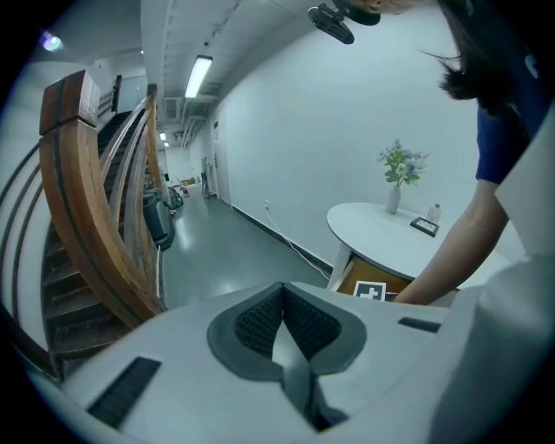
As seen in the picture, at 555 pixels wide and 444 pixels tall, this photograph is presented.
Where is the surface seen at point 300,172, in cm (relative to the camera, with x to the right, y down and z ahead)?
(17.5, -40.2, 106.4)

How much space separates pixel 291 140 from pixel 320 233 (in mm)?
839

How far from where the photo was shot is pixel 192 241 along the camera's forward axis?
149.7cm

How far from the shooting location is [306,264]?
1244mm

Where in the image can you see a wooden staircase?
(87, 217)

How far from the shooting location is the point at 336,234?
0.354 meters

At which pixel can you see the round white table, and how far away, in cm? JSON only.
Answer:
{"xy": [381, 228], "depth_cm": 38.2}

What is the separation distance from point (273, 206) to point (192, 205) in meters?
2.301

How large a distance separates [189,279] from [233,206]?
5.423 feet

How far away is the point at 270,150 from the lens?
1.251m

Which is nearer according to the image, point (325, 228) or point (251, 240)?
point (325, 228)

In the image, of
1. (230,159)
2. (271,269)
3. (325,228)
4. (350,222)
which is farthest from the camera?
(230,159)

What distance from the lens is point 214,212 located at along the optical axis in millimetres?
2385

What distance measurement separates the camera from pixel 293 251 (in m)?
1.421

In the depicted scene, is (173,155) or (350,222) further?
(173,155)

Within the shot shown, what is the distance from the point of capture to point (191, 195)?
11.331 feet

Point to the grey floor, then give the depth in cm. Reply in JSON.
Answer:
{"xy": [234, 251], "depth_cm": 138.3}

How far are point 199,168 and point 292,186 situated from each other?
363.2cm

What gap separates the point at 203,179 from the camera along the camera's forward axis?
10.005ft

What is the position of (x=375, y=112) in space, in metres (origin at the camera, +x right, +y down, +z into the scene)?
(0.542, -0.611, 0.517)
